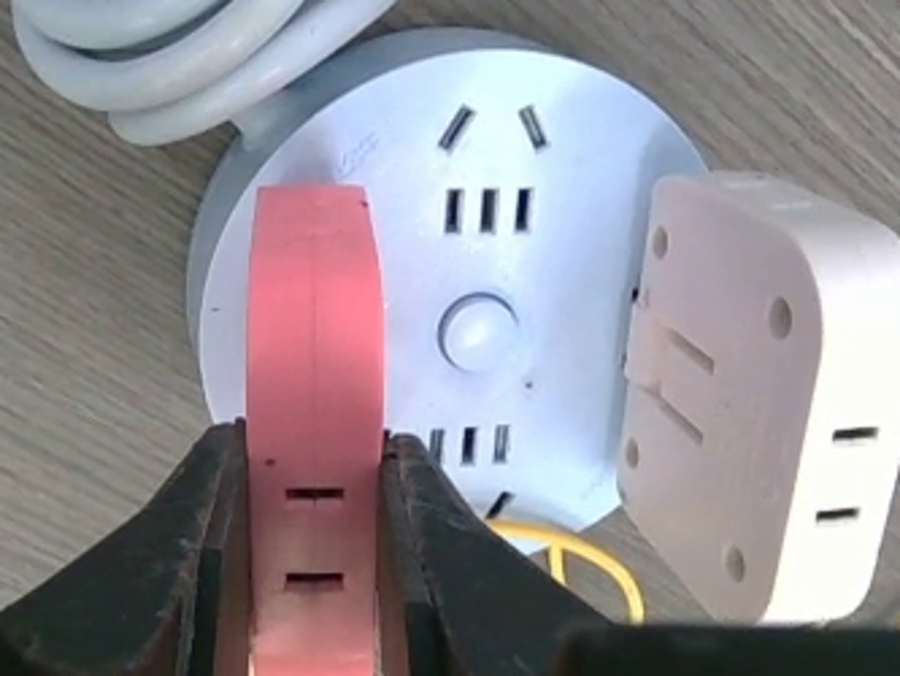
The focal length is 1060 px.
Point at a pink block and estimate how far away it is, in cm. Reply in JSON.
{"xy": [314, 317], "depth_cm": 12.5}
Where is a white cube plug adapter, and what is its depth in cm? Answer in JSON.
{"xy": [782, 309], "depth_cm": 14.8}
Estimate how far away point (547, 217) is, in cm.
18.6
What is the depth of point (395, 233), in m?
0.180
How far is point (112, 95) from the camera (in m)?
0.151
